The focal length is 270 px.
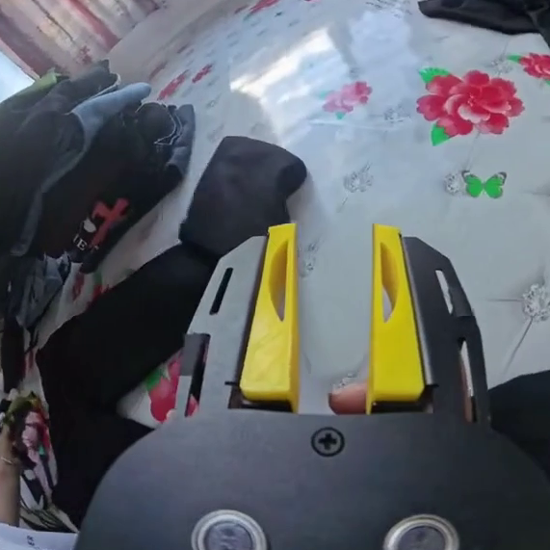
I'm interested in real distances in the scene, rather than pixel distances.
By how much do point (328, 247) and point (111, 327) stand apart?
363mm

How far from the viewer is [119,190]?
1.748 feet

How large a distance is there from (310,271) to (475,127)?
0.985 feet

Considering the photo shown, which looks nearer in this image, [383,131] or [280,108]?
[383,131]

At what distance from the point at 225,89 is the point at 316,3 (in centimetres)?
48.5

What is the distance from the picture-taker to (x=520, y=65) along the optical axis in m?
0.229

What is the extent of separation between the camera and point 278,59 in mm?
557

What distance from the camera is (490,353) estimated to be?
20.3 cm

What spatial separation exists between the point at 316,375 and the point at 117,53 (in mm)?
1802

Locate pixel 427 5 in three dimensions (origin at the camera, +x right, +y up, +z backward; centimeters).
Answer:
(33.2, 61.9, -35.2)

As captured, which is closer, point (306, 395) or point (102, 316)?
point (306, 395)

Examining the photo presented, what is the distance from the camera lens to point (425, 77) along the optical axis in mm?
322

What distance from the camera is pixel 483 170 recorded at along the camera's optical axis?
246 millimetres

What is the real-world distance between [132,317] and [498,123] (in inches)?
23.79

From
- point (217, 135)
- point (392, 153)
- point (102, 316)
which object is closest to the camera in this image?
point (392, 153)

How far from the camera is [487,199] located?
0.776 ft

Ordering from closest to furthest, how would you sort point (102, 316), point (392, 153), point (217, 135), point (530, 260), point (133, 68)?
point (530, 260)
point (392, 153)
point (102, 316)
point (217, 135)
point (133, 68)

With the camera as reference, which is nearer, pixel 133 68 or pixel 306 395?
pixel 306 395

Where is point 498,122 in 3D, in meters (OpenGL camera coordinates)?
(0.298, 0.197, -0.243)

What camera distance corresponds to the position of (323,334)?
0.995ft

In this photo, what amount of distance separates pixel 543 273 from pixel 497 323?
7.5cm

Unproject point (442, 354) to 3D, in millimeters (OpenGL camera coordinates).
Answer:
(44, -23, -63)

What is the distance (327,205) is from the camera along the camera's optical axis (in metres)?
0.351
